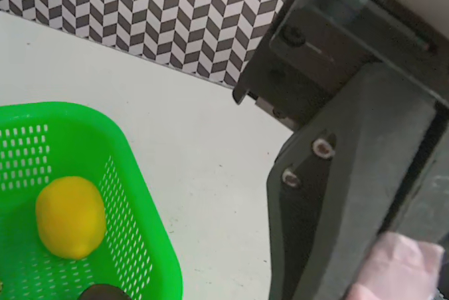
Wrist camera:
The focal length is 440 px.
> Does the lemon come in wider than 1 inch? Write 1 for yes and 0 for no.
1
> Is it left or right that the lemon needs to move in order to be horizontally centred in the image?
right
